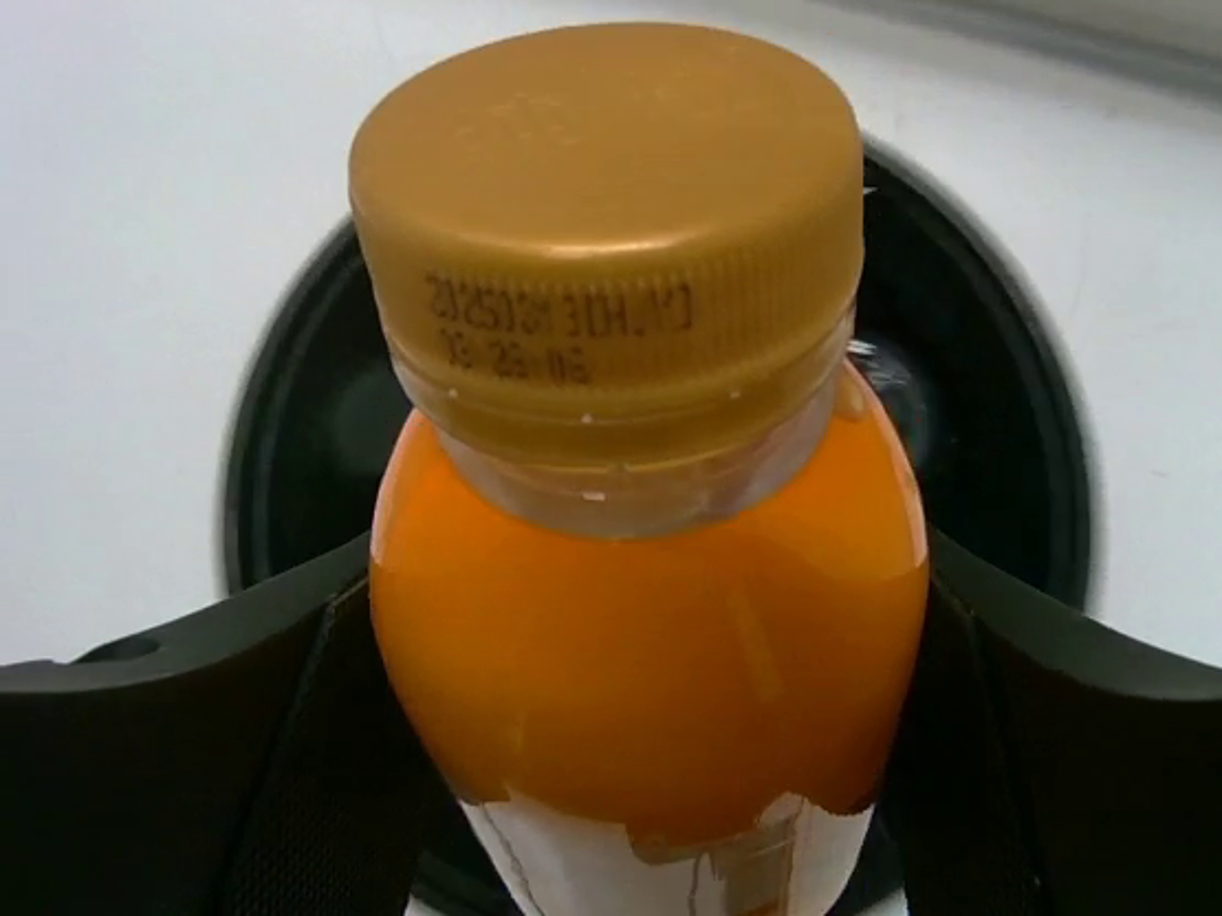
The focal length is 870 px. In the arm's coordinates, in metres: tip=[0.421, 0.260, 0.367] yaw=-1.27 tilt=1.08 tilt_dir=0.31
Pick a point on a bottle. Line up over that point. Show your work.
Bottle: at (652, 575)
Spot straight below the gripper: (668, 496)
Offset right in the image ≈ 0.002 m
Offset up in the image ≈ -0.012 m
Image right, in the arm's axes = (cos(yaw), sin(yaw)) = (cos(-1.27), sin(-1.27)) = (0.296, -0.955)
Image up, in the arm's axes = (-sin(yaw), cos(yaw)) = (0.955, 0.296)
Move = offset right · image right + offset up · image up = 0.002 · (0.296, -0.955) + (-0.012) · (0.955, 0.296) = (-0.011, -0.005) m
Goal = tip + move = (0.421, 0.260) + (-0.011, -0.005) = (0.410, 0.255) m
Length of the move = √((-0.011)² + (-0.005)²) = 0.012 m
Lined up before the move (within 0.02 m)? 0.012 < 0.02, so yes
